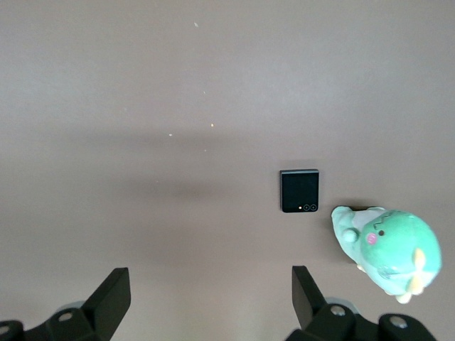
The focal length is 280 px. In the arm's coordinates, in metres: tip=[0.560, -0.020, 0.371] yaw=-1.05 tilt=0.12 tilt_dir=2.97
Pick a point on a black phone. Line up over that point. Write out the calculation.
Black phone: pixel (299, 182)
Where the gripper would land: (236, 162)
Offset right in the image ≈ 0.121 m
Offset up in the image ≈ -0.038 m
Image right, in the arm's axes = (cos(yaw), sin(yaw)) = (cos(-1.05), sin(-1.05)) = (0.498, -0.867)
Image up, in the arm's axes = (-sin(yaw), cos(yaw)) = (0.867, 0.498)
Move = offset right · image right + offset up · image up = 0.121 · (0.498, -0.867) + (-0.038) · (0.867, 0.498) = (0.027, -0.124) m
New position = tip + move = (0.560, -0.020) + (0.027, -0.124) = (0.587, -0.144) m
Distance to move = √(0.027² + (-0.124)²) = 0.127 m
Lined up to begin with (within 0.02 m)? 0.127 ≥ 0.02, so no
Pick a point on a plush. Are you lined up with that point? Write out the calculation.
Plush: pixel (392, 245)
Where the gripper would land: (236, 162)
Offset right in the image ≈ 0.224 m
Offset up in the image ≈ -0.090 m
Image right, in the arm's axes = (cos(yaw), sin(yaw)) = (cos(-1.05), sin(-1.05)) = (0.498, -0.867)
Image up, in the arm's axes = (-sin(yaw), cos(yaw)) = (0.867, 0.498)
Move = offset right · image right + offset up · image up = 0.224 · (0.498, -0.867) + (-0.090) · (0.867, 0.498) = (0.034, -0.239) m
New position = tip + move = (0.560, -0.020) + (0.034, -0.239) = (0.594, -0.259) m
Distance to move = √(0.034² + (-0.239)²) = 0.241 m
Lined up (within 0.02 m)? 0.241 ≥ 0.02, so no
